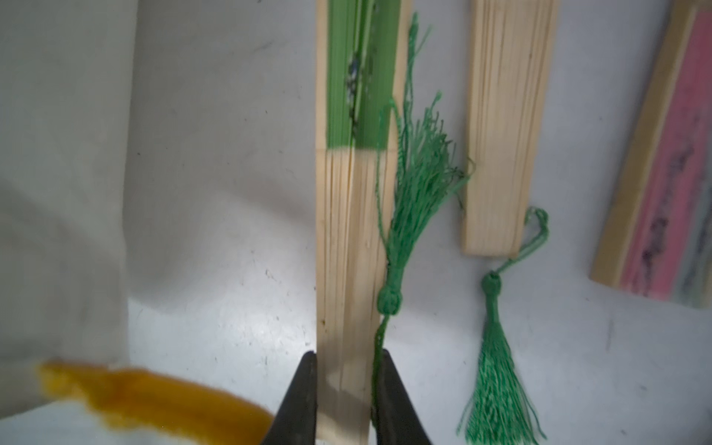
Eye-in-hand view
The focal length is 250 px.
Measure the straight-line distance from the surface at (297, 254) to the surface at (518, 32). About 13.7 centimeters, straight-line.
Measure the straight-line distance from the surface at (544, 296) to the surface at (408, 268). About 6.4 centimeters, straight-line.
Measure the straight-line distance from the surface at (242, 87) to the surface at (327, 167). About 9.3 centimeters, straight-line.
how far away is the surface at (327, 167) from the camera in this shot The depth is 6.8 centimeters.
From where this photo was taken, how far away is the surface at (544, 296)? Around 11.6 centimeters.
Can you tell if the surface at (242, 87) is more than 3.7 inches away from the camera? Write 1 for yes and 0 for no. 1
